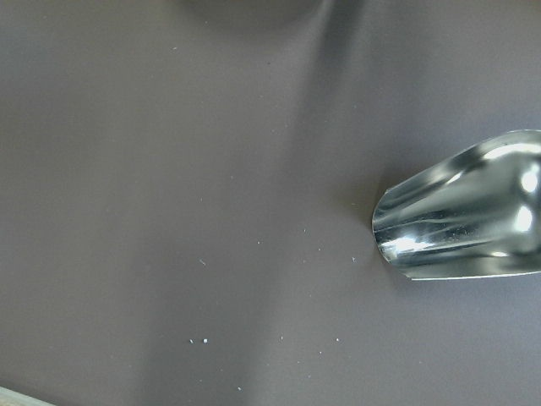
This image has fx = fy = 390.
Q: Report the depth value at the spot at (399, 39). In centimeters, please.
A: 31.6 cm
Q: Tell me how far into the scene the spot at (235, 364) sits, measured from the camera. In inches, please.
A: 12.0 in
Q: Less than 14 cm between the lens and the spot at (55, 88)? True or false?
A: false
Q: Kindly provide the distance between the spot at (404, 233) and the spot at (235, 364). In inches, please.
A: 6.5 in
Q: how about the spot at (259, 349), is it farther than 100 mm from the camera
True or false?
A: true
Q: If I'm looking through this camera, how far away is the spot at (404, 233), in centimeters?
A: 29.5 cm
